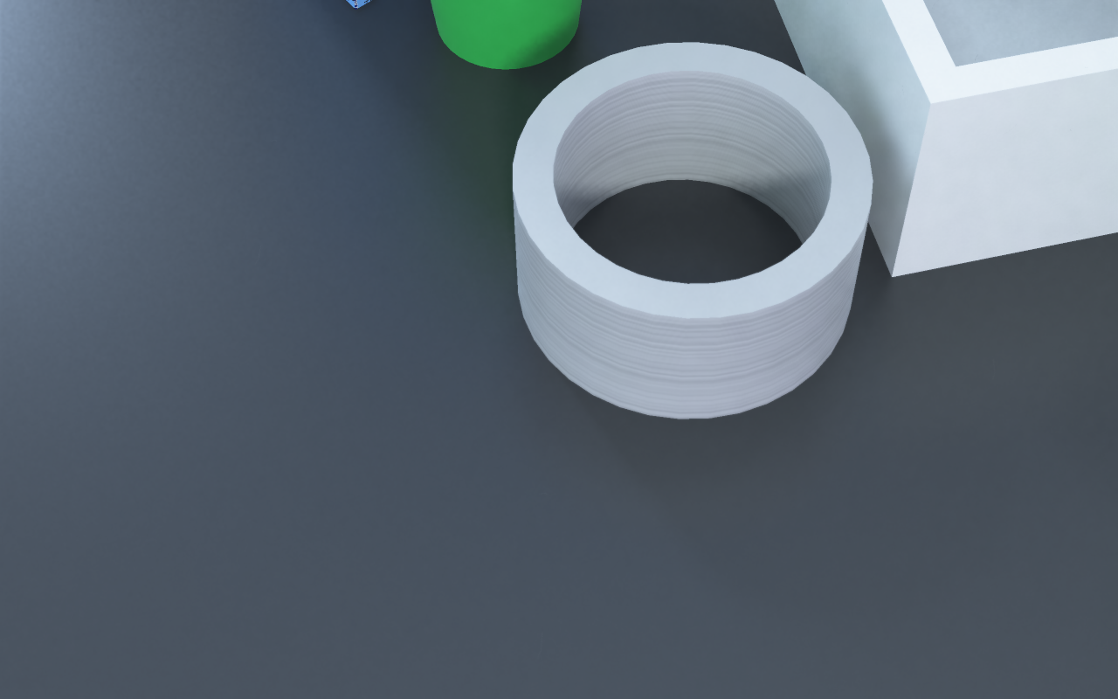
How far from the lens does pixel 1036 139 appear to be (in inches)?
19.82

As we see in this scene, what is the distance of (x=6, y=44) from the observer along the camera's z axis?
60.0cm

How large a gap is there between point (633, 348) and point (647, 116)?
83 millimetres

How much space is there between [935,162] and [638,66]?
0.290 ft

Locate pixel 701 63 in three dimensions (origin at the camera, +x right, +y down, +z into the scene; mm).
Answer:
(41, -82, 526)

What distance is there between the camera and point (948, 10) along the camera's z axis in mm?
600

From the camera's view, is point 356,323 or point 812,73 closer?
point 356,323

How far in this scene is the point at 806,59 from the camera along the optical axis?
1.917 ft

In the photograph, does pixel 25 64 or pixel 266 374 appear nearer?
pixel 266 374

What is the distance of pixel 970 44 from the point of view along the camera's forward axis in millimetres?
591

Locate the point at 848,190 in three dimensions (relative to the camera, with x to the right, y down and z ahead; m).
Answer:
(0.078, -0.043, 0.498)

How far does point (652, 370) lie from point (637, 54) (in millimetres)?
96

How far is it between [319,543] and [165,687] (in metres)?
0.055

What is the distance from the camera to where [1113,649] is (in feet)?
1.550

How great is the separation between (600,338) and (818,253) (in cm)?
6.2

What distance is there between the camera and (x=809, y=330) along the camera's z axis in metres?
0.499

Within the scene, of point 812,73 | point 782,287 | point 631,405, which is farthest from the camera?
point 812,73

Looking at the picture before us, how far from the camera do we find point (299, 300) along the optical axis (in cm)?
54.0

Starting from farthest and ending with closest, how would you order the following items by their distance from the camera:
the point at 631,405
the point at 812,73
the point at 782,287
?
the point at 812,73, the point at 631,405, the point at 782,287

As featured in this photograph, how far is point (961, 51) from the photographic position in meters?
0.589

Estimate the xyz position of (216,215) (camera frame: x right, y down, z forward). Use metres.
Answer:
(-0.104, -0.041, 0.558)

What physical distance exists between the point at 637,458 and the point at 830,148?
100 mm
